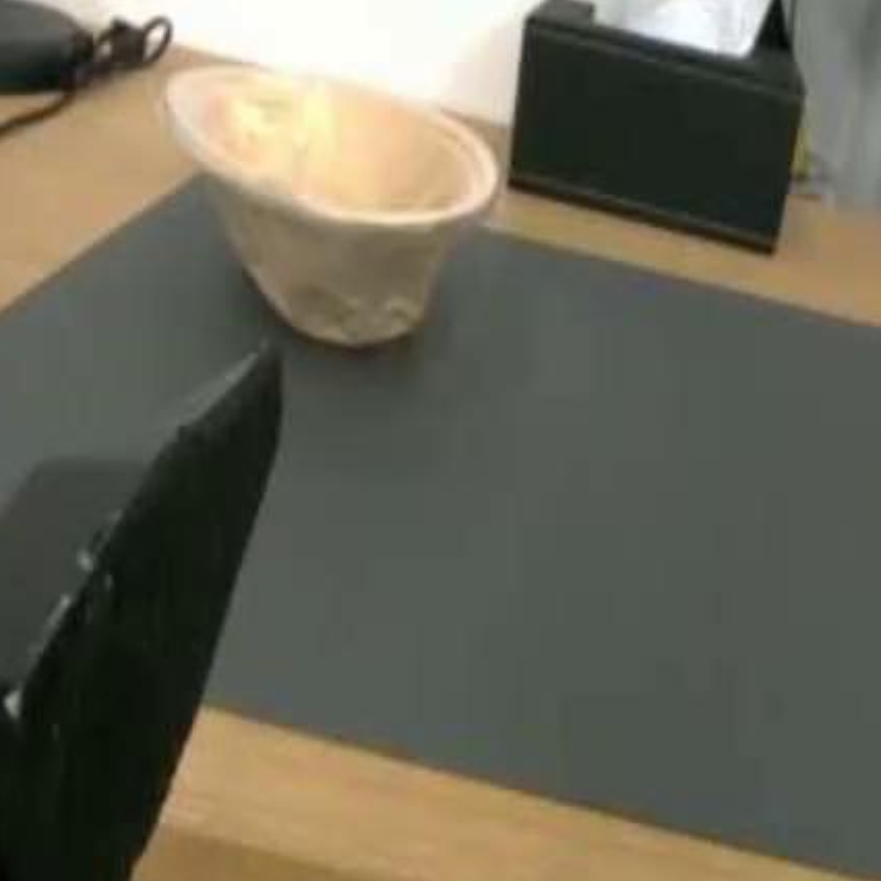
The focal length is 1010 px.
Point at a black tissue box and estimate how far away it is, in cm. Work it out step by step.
Pixel: (640, 127)
Opposite edges: (518, 88), (795, 156)
Apparent size = sqrt((795 - 518)^2 + (156 - 88)^2) = 285 px
Real size: about 19.7 cm
Distance = focal length * real size / apparent size = 1010 * 19.7 / 285 = 69.8 cm
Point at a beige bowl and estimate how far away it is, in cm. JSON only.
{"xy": [358, 236], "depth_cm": 42.6}
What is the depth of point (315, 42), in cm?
88.3
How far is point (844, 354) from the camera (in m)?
0.594
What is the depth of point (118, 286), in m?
0.494
